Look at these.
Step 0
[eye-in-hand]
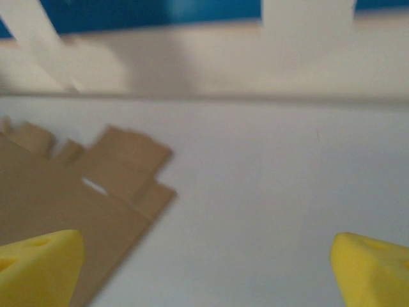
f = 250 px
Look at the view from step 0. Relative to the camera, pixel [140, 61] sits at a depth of 20 in.
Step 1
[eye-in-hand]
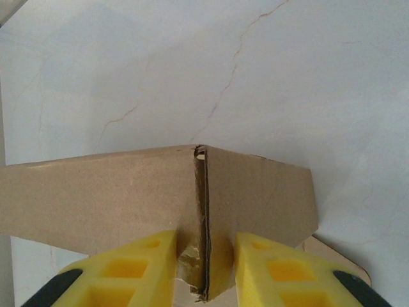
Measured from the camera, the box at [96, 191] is 5 in away.
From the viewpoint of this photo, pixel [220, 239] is 3 in away.
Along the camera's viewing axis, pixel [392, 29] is 7 in out.
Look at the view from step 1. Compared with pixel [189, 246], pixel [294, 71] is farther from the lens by 5 in.
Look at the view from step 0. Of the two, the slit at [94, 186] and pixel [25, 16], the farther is pixel [25, 16].
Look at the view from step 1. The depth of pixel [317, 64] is 8 in.
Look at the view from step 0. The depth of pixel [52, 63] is 23 in.
